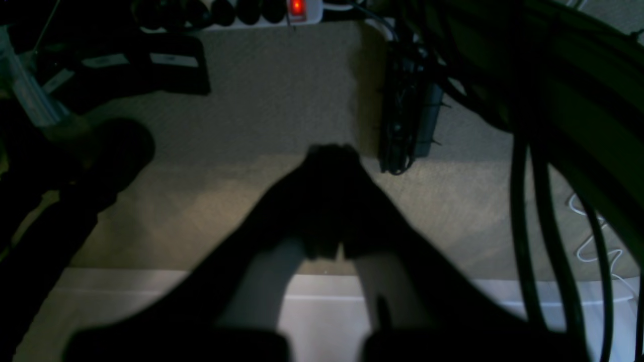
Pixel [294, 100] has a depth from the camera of 63.9 cm.
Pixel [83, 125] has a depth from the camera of 69.4 cm.
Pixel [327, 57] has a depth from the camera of 57.2 cm.
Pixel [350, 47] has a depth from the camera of 55.9 cm.
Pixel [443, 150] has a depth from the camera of 74.0 cm.
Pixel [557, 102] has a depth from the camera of 15.2 cm.
